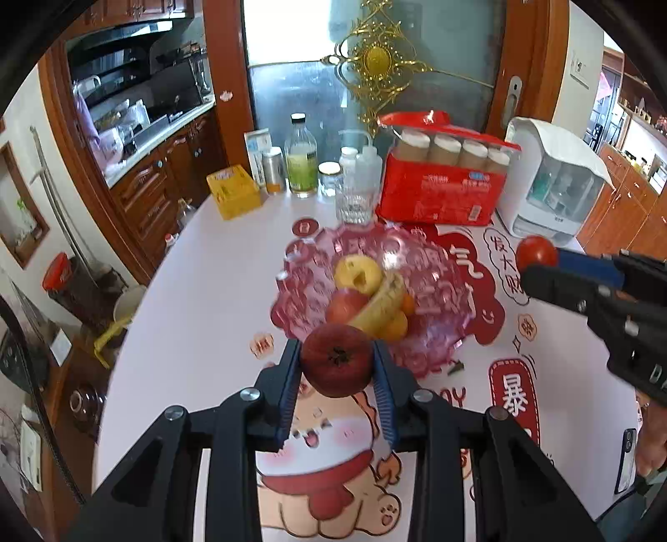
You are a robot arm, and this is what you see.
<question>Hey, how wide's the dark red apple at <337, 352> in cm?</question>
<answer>3.1</answer>
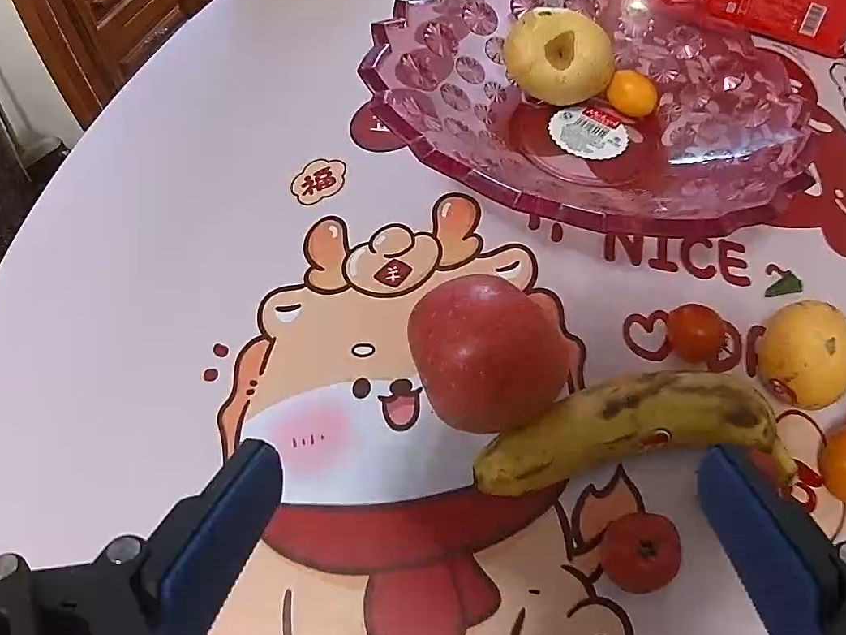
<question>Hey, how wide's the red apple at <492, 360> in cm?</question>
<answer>5.6</answer>
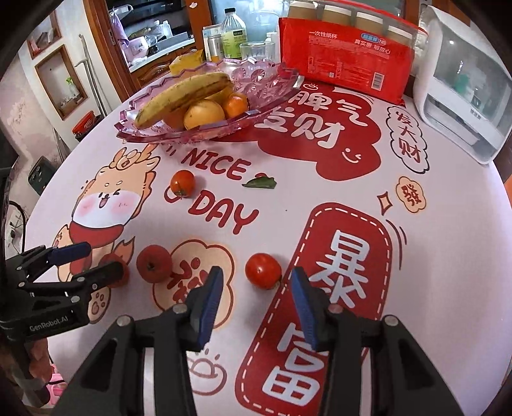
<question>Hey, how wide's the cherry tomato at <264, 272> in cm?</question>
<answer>2.8</answer>
